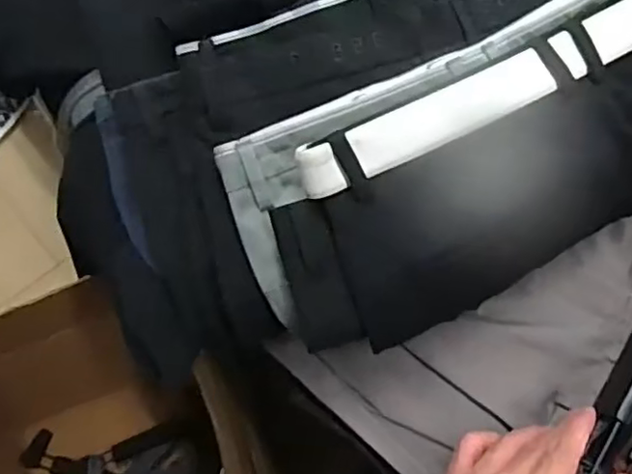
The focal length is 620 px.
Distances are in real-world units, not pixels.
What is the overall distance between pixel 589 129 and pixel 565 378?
0.19m

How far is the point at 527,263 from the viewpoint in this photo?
1.455 feet

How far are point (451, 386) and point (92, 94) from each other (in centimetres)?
46.9

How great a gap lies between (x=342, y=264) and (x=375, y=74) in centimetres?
13.6

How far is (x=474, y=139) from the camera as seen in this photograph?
415 millimetres

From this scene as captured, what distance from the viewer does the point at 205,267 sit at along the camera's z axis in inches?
18.50

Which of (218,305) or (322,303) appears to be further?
(218,305)

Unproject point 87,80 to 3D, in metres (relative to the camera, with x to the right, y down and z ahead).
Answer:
(-0.231, -0.163, 0.685)

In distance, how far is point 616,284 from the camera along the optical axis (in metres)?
0.47

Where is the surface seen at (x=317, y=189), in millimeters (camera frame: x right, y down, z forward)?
(4, -31, 405)

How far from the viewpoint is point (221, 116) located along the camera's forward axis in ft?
1.46

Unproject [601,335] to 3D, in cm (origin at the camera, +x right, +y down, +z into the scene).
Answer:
(22.6, 7.8, 46.2)

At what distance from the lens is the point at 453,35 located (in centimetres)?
43.3

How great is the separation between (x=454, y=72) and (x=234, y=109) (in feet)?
0.51

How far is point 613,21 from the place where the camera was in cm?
40.1

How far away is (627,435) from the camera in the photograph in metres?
0.45

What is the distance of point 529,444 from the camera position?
0.40 meters

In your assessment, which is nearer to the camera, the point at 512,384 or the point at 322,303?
the point at 322,303

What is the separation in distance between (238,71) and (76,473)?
0.95m

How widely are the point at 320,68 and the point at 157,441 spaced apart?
88.5cm
